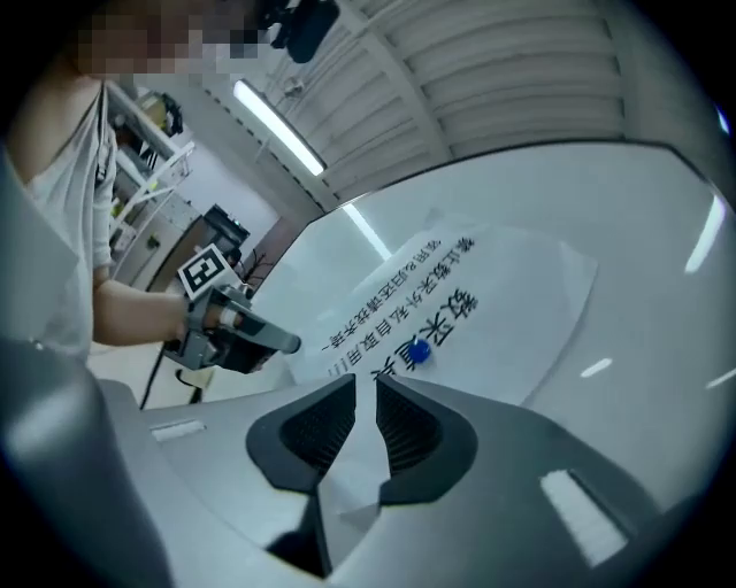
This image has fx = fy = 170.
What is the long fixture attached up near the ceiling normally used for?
It is normally used to light up the room.
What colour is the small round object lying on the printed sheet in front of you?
The small round object is blue.
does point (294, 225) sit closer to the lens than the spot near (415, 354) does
nope
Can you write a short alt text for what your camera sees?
Fisheye view past a gripper's dark jaws towards a sheet with Chinese writing on a shiny white surface, with a person holding another gripper device on the left.
